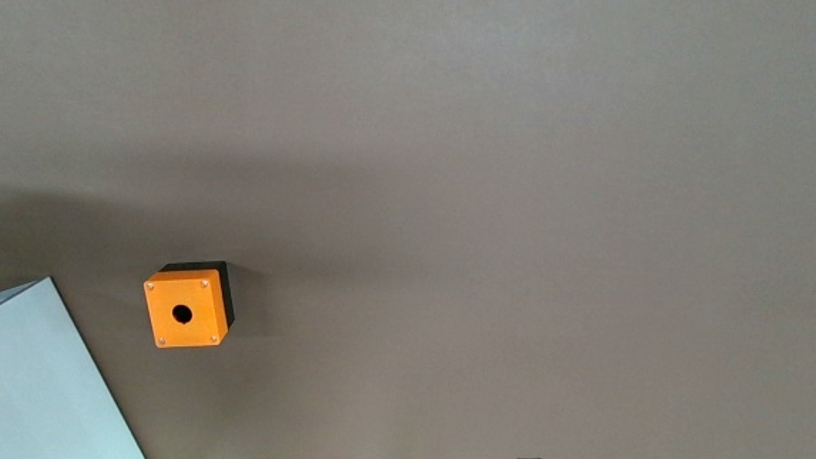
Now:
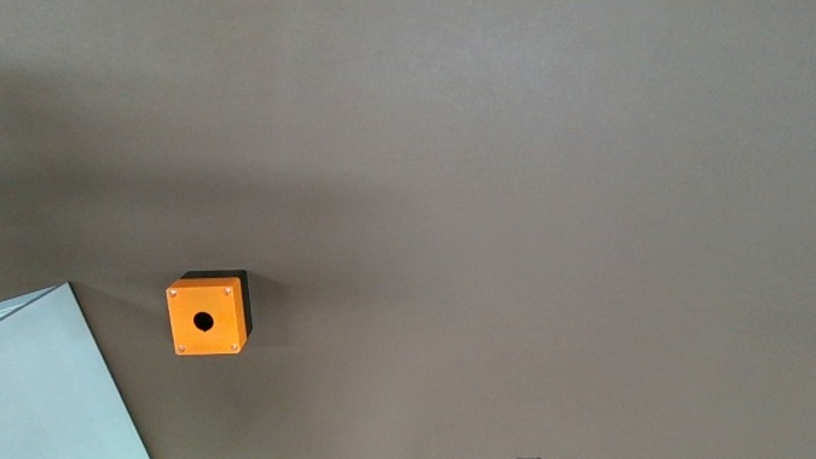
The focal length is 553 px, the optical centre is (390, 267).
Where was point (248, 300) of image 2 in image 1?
[228, 291]
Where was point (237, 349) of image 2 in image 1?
[216, 341]
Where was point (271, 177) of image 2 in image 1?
[247, 167]
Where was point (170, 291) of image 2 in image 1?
[147, 284]
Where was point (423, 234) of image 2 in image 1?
[402, 222]
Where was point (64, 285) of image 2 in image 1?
[45, 280]
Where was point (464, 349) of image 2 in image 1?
[448, 337]
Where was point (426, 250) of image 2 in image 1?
[406, 237]
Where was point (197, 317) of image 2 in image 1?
[175, 309]
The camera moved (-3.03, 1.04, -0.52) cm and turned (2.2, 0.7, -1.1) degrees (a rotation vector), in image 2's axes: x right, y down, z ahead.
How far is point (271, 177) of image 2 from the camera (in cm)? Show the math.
Match in image 1: (247, 167)
Lens distortion: small
With the camera's turn undone = (247, 167) rotated by (-2.2, -0.7, 1.1) degrees = (242, 186)
Disparity in x = 242 - 271 = -29 px
Pixels from centre = 242 - 390 = -148 px
Depth = (focal length · move right - pixels from centre · move ahead) / disparity = (553 · (-3.03) - (-148) · (-0.52)) / (-29) = (-1675.59 - 76.96) / (-29) = -1752.55 / (-29) = 60.4 cm
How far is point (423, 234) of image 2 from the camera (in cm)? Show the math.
Match in image 1: (402, 222)
Lens distortion: small
With the camera's turn undone = (402, 222) rotated by (-2.2, -0.7, 1.1) degrees = (396, 243)
Disparity in x = 396 - 423 = -27 px
Pixels from centre = 396 - 390 = 6 px
Depth = (focal length · move right - pixels from centre · move ahead) / disparity = (553 · (-3.03) - 6 · (-0.52)) / (-27) = (-1675.59 - (-3.12)) / (-27) = -1672.47 / (-27) = 61.9 cm
